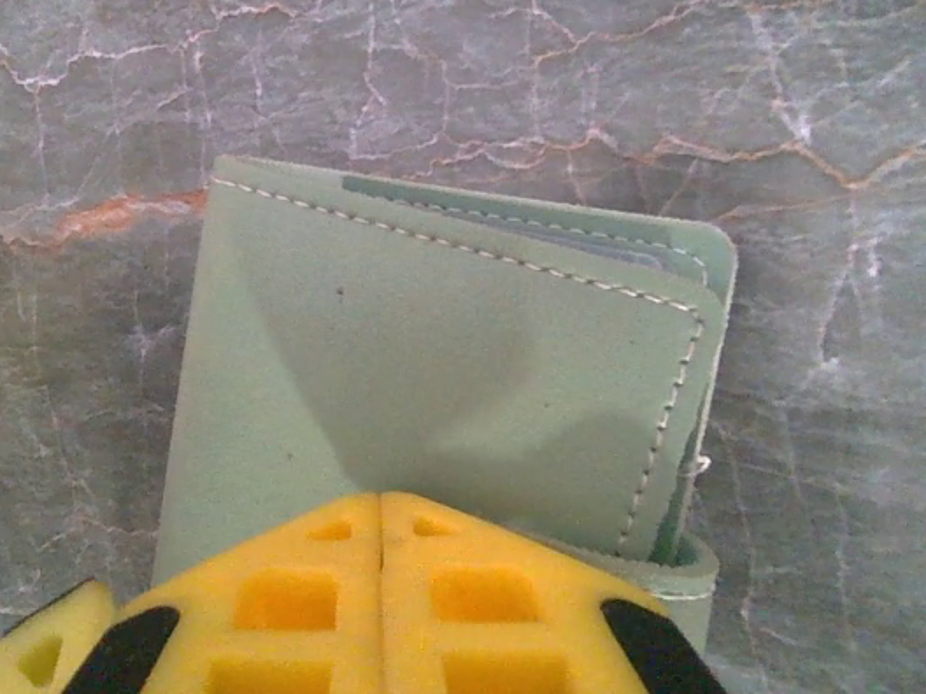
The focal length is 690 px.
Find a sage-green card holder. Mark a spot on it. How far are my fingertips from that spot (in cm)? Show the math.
Where the fingertips would meet: at (385, 525), depth ≈ 9.3 cm
Sage-green card holder: at (493, 356), depth ≈ 9.1 cm
Forward = object depth − fingertip depth = 9.1 − 9.3 = -0.2 cm
Right of the fingertips ≈ 1.4 cm
Down from the fingertips ≈ -2.3 cm
Straight-line distance = √(forward² + right² + down²) = √((-0.2)² + 1.4² + (-2.3)²) = 2.7 cm
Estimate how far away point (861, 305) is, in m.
0.087
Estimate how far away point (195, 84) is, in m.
0.122
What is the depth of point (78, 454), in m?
0.137
